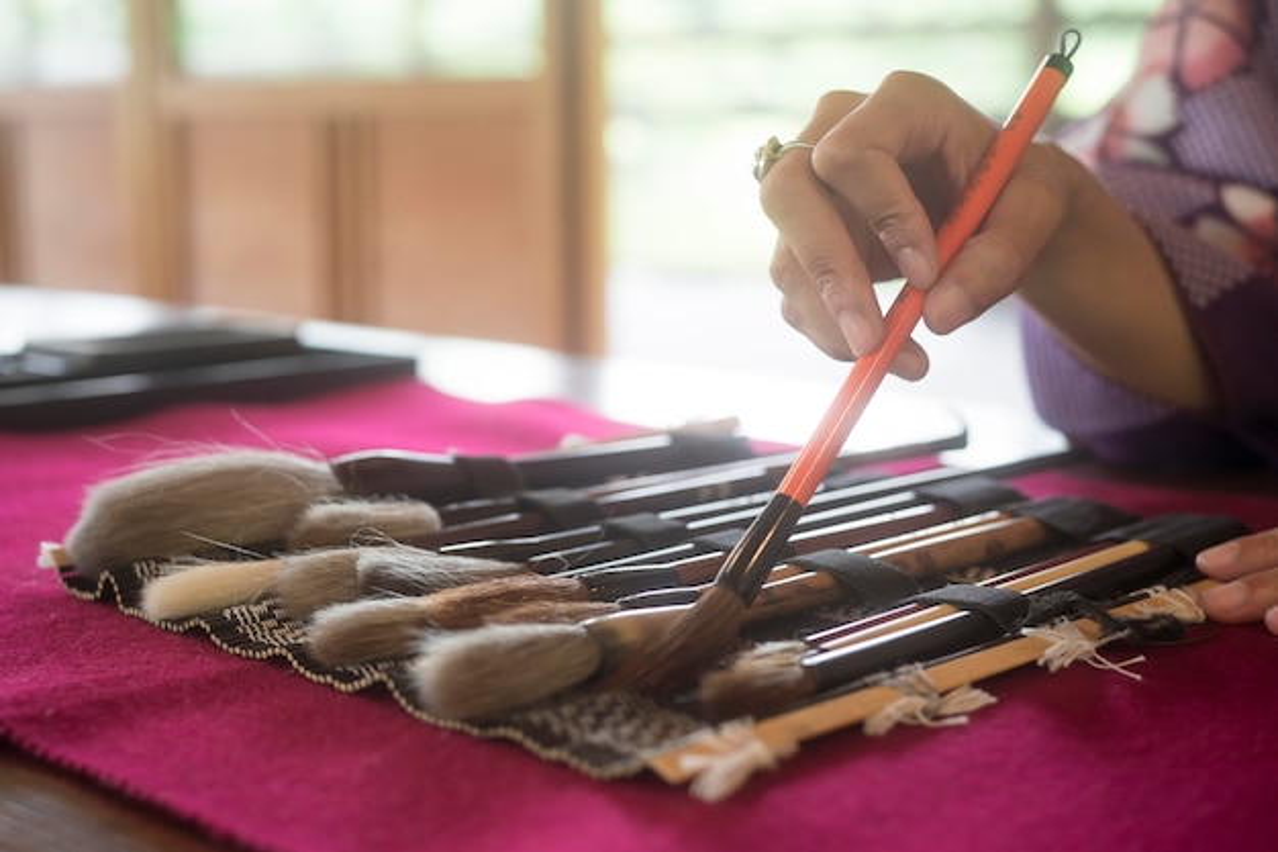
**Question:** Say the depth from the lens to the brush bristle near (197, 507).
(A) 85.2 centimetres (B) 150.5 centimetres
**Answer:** (A) 85.2 centimetres

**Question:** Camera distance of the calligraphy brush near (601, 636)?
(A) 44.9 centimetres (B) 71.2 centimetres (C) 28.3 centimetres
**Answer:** (B) 71.2 centimetres

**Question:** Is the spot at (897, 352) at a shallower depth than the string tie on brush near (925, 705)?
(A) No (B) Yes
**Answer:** (A) No

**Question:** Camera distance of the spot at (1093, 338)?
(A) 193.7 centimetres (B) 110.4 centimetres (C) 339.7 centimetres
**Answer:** (B) 110.4 centimetres

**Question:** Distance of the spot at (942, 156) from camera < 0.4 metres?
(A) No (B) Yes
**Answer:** (A) No

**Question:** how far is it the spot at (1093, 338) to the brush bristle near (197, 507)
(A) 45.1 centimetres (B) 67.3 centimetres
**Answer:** (A) 45.1 centimetres

